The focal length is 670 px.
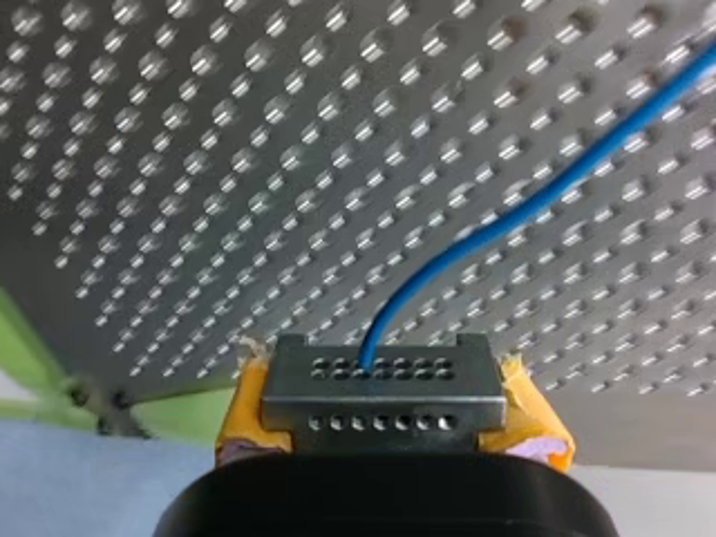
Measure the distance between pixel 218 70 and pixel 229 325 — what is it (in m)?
0.137

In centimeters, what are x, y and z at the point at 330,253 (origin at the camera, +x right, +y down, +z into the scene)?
(-1.2, -0.6, 28.6)

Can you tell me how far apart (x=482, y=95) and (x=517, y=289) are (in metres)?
0.089

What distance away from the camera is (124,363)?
37.3cm

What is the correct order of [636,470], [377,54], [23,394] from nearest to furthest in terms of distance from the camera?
[377,54]
[636,470]
[23,394]

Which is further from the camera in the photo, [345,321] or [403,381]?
[345,321]

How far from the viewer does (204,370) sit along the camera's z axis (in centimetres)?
36.5

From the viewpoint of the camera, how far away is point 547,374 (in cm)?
31.0

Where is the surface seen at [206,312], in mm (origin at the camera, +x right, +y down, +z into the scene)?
(-73, 21, 328)

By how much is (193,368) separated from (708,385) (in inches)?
9.94

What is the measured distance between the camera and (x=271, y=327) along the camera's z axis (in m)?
0.327

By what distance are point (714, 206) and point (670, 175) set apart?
0.069ft

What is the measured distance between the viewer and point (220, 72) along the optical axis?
0.237 metres

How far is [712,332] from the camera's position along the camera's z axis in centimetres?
27.2

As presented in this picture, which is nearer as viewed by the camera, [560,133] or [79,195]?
[560,133]

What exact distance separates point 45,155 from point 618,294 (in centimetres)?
23.9

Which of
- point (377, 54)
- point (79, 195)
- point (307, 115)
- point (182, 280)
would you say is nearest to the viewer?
point (377, 54)

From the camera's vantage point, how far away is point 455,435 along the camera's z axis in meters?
0.112

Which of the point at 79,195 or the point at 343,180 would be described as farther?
the point at 79,195

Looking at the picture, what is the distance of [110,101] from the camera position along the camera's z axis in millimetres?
255

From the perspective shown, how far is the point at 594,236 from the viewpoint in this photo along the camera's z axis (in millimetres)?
252

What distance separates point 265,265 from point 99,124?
87 millimetres

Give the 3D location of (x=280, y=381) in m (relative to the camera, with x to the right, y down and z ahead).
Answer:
(-0.013, 0.019, 0.115)
